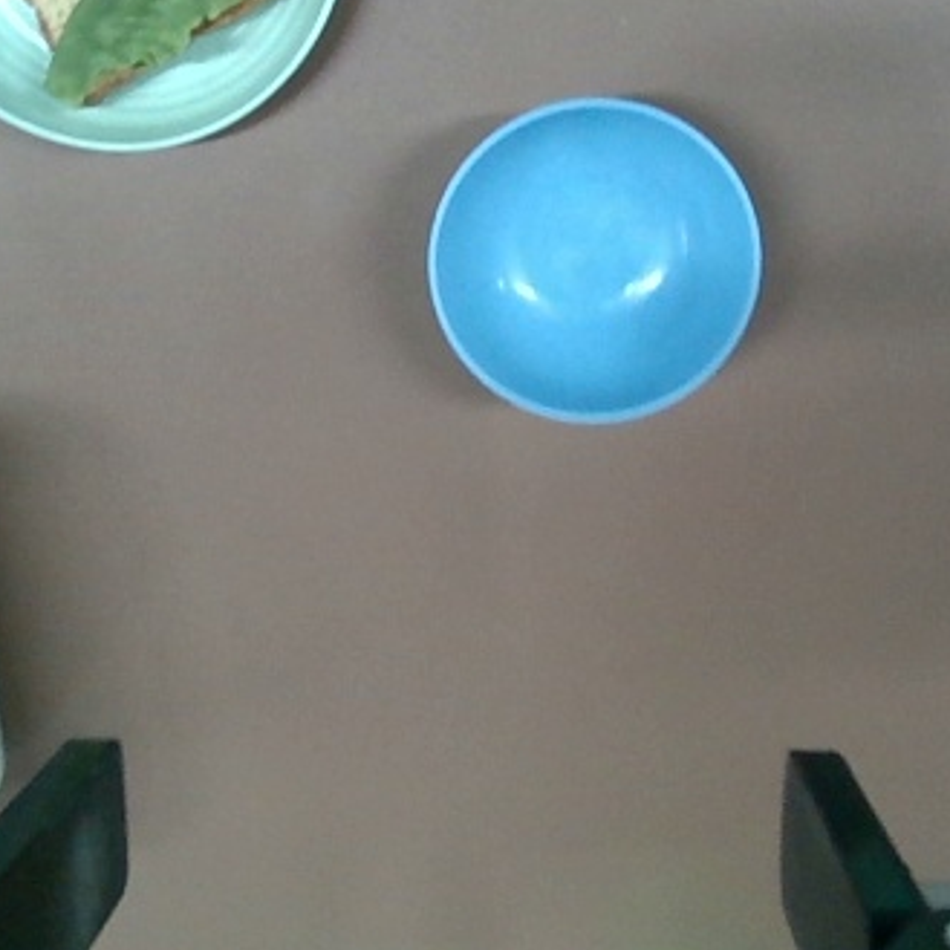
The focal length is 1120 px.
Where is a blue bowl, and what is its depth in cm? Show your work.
Location: (596, 232)
Opposite edges: (478, 377), (711, 144)
Apparent span = sqrt((711 - 478)^2 + (377 - 144)^2) = 330 px
Physical span: about 13.6 cm
Depth = focal length * physical span / apparent span = 1120 * 13.6 / 330 = 46.2 cm
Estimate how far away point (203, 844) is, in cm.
62.0
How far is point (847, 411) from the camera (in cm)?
53.7
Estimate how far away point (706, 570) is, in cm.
56.4
